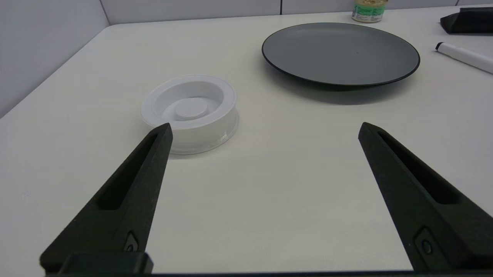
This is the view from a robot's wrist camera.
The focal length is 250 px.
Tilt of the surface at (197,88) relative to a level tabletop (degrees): 62
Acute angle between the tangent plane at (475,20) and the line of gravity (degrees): 19
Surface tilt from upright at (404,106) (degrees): 90
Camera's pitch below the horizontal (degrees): 42
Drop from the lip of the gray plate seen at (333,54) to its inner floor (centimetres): 1.7
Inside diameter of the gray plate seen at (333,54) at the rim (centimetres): 20.2
